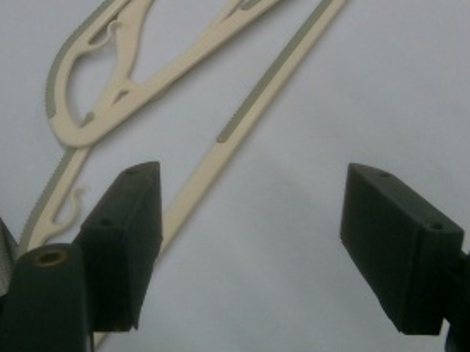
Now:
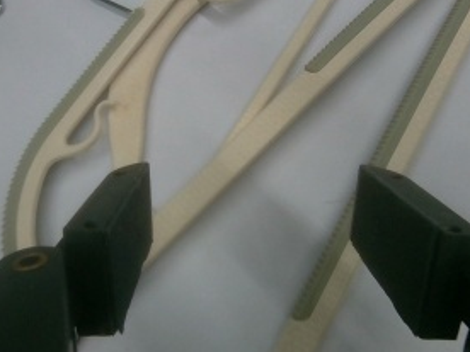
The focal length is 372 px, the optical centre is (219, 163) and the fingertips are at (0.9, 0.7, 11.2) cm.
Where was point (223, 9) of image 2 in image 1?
out of view
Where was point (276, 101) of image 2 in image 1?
[221, 26]
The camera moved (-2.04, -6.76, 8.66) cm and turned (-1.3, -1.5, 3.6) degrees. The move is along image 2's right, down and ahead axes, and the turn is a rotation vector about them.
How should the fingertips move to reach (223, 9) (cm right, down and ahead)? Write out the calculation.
Same point in image 1: out of view, so can't triangulate
Depth ≈ 16.9 cm
Right of the camera = (x - centre x) × depth / focal length = (223 - 219) × 16.9 / 372 = 0.2 cm
Down from the camera = (y - centre y) × depth / focal length = (9 - 163) × 16.9 / 372 = -7.0 cm
From the fingertips = (right, down, depth) - fingertips = (0.2, -7.0, 16.9) - (0.9, 0.7, 11.2) = (-0.7, -7.7, 5.7) cm
Would closing now pinch that exact spot? no
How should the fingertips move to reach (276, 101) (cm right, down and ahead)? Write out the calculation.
Same point in image 1: (221, 26)
Lens distortion: small
With the camera's turn undone = (221, 26) rotated by (1.3, 1.5, -3.6) degrees = (222, 16)
Disparity in y = 16 - 101 = -85 px
Pixels from centre = 16 - 163 = -147 px
Depth = (focal length × move down - pixels from centre × move ahead) / disparity = (372 × (-6.76) - (-147) × 8.66) / (-85) = (-2514.72 - (-1273.02)) / (-85) = -1241.7 / (-85) = 14.6 cm
Right of the camera = (x - centre x) × depth / focal length = (276 - 219) × 14.6 / 372 = 2.2 cm
Down from the camera = (y - centre y) × depth / focal length = (101 - 163) × 14.6 / 372 = -2.4 cm
From the fingertips = (right, down, depth) - fingertips = (2.2, -2.4, 14.6) - (0.9, 0.7, 11.2) = (1.3, -3.1, 3.4) cm
Would closing now pinch that exact spot? no
